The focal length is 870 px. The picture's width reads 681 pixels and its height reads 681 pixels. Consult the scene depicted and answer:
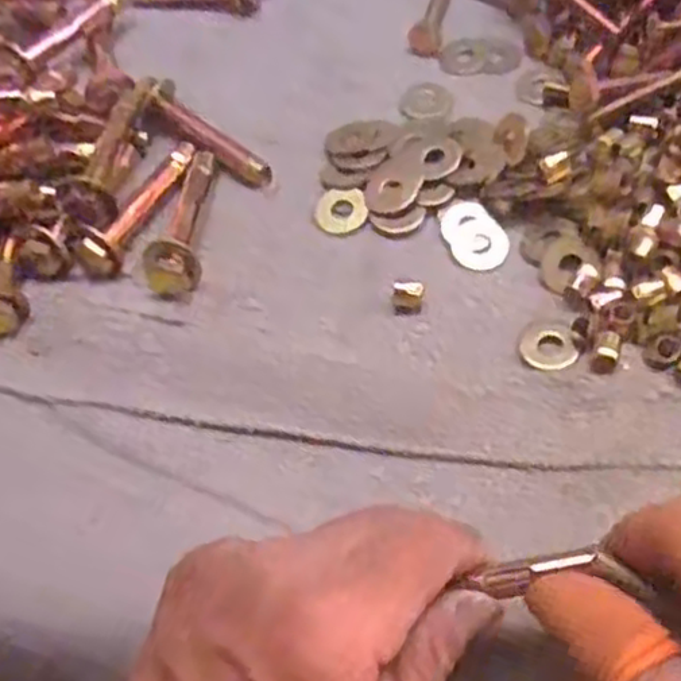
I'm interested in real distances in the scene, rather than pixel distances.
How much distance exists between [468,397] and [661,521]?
0.096 m

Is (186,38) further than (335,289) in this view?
Yes

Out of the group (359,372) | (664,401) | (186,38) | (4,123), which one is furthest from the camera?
(186,38)

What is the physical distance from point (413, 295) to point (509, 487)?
8.0 cm

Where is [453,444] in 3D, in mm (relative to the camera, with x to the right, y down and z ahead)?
(37, 34, 280)

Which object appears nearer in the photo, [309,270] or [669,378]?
[669,378]

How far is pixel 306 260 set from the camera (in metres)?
0.334

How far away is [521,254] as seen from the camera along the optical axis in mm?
320

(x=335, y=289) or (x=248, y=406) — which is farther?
(x=335, y=289)

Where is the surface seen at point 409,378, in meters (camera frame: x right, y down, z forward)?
(0.024, 0.013, 0.298)

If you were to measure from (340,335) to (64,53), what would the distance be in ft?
0.586

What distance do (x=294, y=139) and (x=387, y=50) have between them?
0.234 ft

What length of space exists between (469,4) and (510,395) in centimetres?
20.2

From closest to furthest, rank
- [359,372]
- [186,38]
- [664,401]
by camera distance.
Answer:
[664,401], [359,372], [186,38]

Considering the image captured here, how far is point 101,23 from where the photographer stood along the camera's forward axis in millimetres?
402

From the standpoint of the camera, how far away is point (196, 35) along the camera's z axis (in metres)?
0.406

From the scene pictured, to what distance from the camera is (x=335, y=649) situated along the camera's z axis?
0.611 feet

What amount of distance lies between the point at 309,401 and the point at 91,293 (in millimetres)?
93

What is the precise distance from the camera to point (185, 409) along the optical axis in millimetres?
292

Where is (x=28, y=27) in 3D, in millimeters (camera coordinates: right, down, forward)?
(-129, -130, 401)

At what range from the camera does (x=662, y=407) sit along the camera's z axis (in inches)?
10.71

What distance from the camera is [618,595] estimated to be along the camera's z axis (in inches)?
7.97

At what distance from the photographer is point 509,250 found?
1.055 feet
